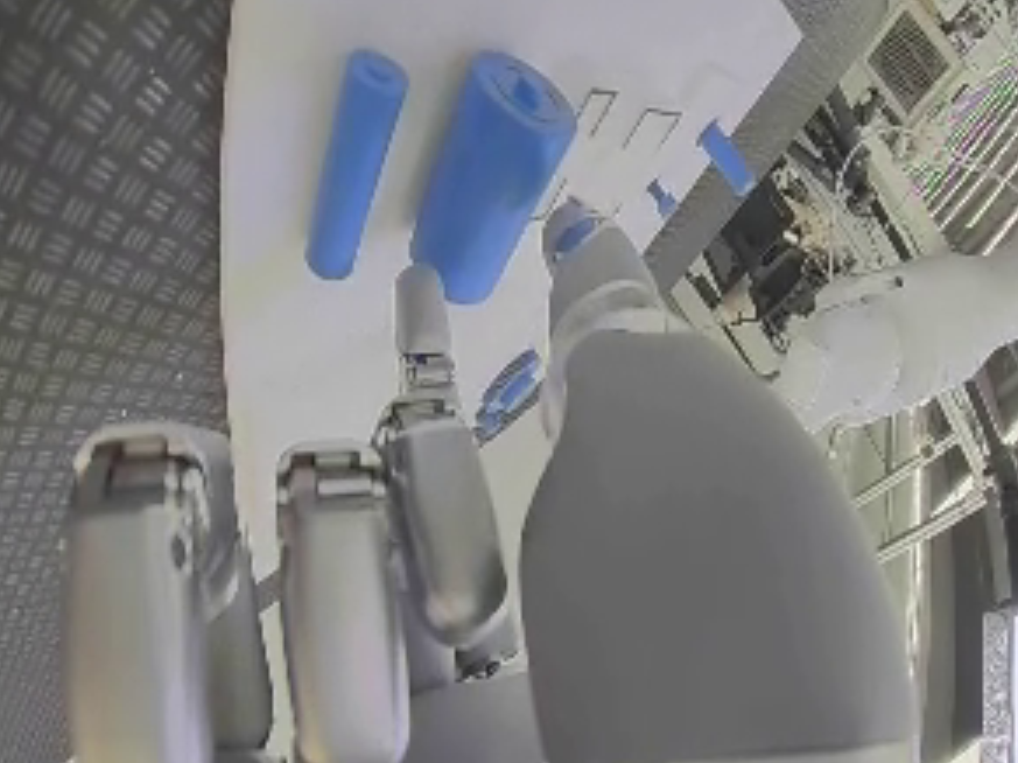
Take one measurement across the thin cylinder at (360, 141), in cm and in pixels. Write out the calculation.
Real span ≈ 4.9 cm
Edge pixels: (326, 278), (381, 58)
Span in pixels = √((381 − 326)² + (278 − 58)²) = 227 px
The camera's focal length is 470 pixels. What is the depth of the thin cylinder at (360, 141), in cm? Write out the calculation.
Depth = focal length × real span ÷ span in pixels = 470 × 4.9 ÷ 227 = 10.1 cm
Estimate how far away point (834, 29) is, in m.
0.343
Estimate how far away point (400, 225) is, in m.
0.154
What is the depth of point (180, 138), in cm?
8.0
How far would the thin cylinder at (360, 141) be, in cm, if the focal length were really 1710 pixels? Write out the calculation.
Depth = focal length × real span ÷ span in pixels = 1710 × 4.9 ÷ 227 = 36.9 cm
